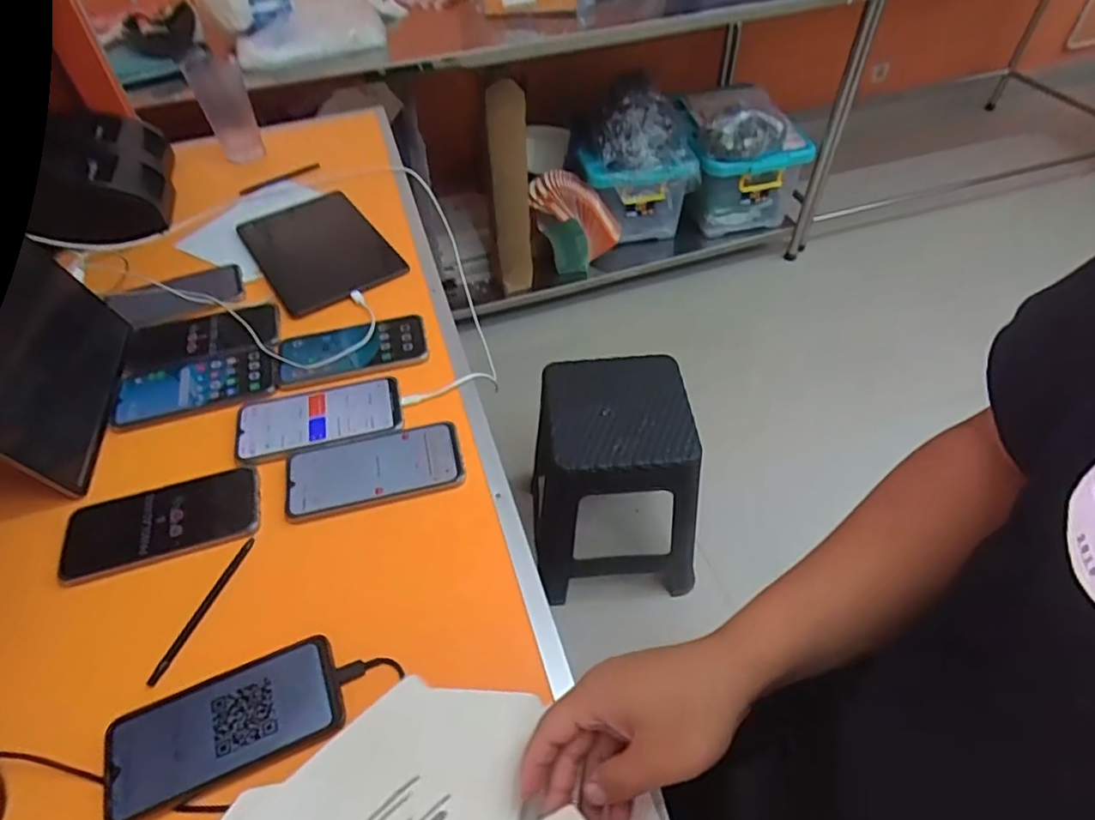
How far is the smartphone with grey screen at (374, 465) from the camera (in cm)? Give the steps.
Edge pixels: (286, 489), (460, 453)
True size parallel to the image plane ≈ 17.5 cm
Apparent size = √((460 − 286)² + (489 − 453)²) = 178 px
Focal length ≈ 620 px
Distance from the camera = focal length × true size ÷ apparent size = 620 × 17.5 ÷ 178 = 61.0 cm
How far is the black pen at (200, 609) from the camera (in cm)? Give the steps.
Edge pixels: (254, 537), (147, 687)
True size parallel to the image plane ≈ 15.8 cm
Apparent size = √((254 − 147)² + (687 − 537)²) = 184 px
Distance from the camera = focal length × true size ÷ apparent size = 620 × 15.8 ÷ 184 = 53.2 cm
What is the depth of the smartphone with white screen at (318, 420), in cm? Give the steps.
Edge pixels: (236, 437), (399, 397)
True size parallel to the image plane ≈ 18.0 cm
Apparent size = √((399 − 236)² + (437 − 397)²) = 168 px
Distance from the camera = focal length × true size ÷ apparent size = 620 × 18.0 ÷ 168 = 66.4 cm
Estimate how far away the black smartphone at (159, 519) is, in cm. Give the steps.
Edge pixels: (60, 552), (259, 498)
True size parallel to the image plane ≈ 19.4 cm
Apparent size = √((259 − 60)² + (552 − 498)²) = 206 px
Distance from the camera = focal length × true size ÷ apparent size = 620 × 19.4 ÷ 206 = 58.4 cm
